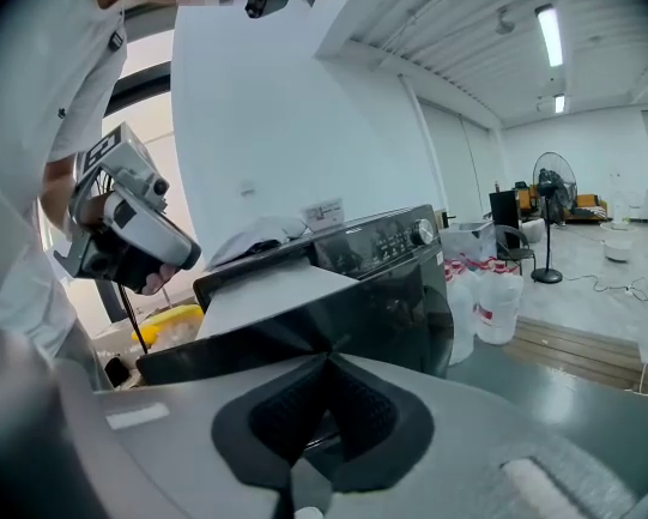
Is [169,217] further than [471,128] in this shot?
No

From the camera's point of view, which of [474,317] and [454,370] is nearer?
[454,370]

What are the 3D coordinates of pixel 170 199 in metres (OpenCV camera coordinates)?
(-1.160, -0.466, 1.113)

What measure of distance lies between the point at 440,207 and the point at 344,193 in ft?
3.995

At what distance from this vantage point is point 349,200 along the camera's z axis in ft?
4.347

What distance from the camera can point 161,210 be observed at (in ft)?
0.565

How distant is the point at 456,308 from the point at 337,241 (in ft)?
2.515

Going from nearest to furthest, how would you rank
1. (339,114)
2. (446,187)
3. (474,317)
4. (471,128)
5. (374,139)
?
(474,317)
(339,114)
(374,139)
(446,187)
(471,128)

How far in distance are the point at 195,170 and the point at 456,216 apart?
9.791ft

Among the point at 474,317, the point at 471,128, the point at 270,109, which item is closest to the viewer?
the point at 474,317

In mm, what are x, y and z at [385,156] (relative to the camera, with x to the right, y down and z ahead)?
(533, -913, 1444)

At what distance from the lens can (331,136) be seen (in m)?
1.241

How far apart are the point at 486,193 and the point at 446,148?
1520 mm

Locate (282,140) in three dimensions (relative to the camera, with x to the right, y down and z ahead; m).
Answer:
(-0.286, -0.811, 1.110)

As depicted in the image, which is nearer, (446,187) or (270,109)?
(270,109)

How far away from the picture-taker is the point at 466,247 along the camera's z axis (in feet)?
4.394

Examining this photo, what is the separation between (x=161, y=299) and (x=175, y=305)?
15.6 centimetres

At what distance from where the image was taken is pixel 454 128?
222.8 cm

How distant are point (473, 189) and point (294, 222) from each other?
133.21 inches

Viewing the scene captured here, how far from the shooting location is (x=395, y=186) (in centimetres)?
149.8

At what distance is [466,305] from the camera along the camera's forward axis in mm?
733

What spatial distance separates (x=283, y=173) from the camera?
1129 mm

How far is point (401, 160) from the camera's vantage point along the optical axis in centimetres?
152.5
